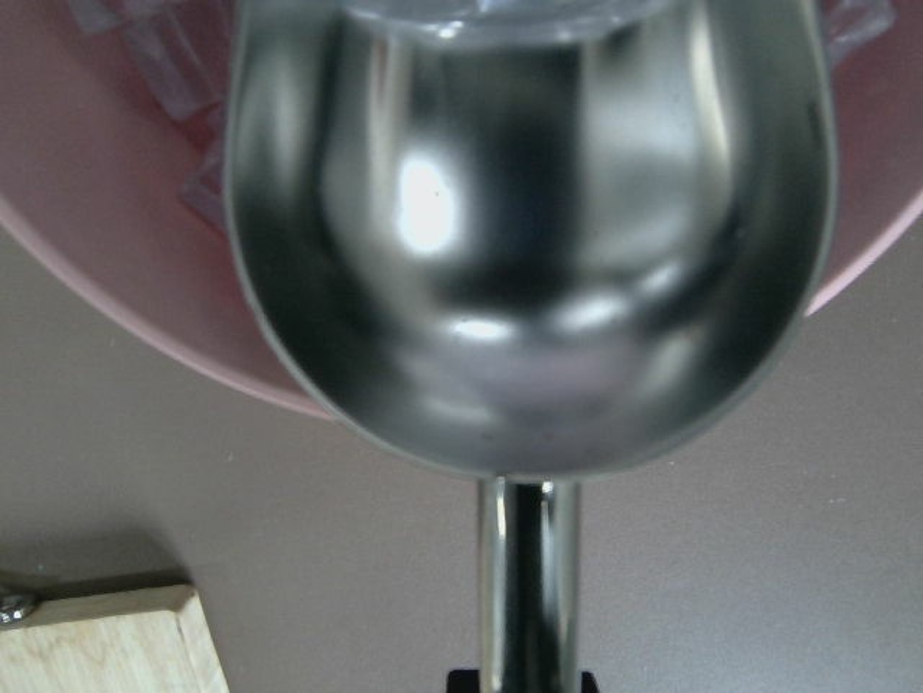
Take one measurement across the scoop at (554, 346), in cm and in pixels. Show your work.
Actual size ≈ 9.0 cm
Edges: (274, 346), (778, 346)
Size in pixels = 778 - 274 = 504 px
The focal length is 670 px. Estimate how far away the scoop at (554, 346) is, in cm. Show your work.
Distance = focal length × actual size / size in pixels = 670 × 9.0 / 504 = 12.0 cm
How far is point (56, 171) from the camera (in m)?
0.126
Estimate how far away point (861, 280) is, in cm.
21.1
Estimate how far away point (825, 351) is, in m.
0.218
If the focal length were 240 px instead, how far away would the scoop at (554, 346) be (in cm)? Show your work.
Distance = focal length × actual size / size in pixels = 240 × 9.0 / 504 = 4.3 cm
